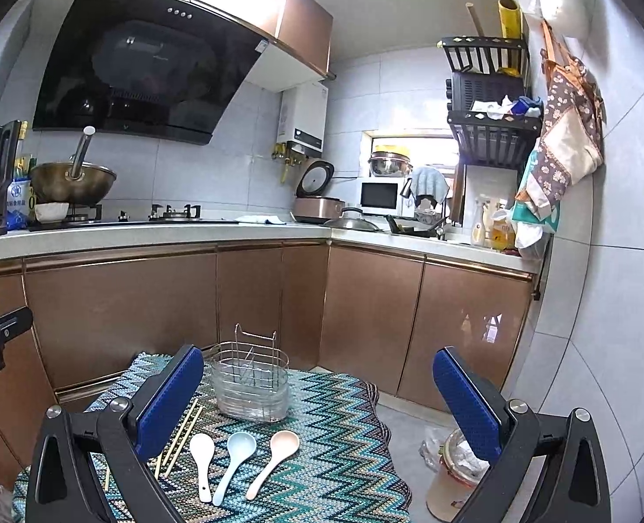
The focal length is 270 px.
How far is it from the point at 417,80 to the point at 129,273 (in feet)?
6.258

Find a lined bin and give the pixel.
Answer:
(456,474)

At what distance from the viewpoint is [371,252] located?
3.731ft

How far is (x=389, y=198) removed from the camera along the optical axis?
159.7cm

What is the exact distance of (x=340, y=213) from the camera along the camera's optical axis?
165.8 cm

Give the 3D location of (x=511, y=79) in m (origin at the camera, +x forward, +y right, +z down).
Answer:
(0.780, 0.859, -0.830)

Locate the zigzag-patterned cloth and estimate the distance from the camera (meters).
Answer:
[339,474], 0.329 meters

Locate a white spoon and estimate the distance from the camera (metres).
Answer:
[203,458], 0.315 metres

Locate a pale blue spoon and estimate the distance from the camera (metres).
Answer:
[234, 461], 0.325 metres

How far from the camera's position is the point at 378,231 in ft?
4.012

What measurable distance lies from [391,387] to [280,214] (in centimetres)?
124.2

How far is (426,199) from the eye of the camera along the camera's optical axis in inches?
52.36

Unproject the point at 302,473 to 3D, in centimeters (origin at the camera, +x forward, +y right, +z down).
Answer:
(32.6, -3.0, 33.1)

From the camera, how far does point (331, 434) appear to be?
0.426 m

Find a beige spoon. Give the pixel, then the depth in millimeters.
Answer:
(275, 458), 347 millimeters

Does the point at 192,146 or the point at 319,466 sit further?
the point at 192,146

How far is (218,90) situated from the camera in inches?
37.58

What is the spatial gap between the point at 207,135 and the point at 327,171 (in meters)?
0.863

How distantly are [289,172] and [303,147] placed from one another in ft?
0.644

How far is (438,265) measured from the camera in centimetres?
97.8

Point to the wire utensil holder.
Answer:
[251, 383]

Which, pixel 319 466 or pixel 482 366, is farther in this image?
pixel 482 366

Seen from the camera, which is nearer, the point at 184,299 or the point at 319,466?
the point at 319,466
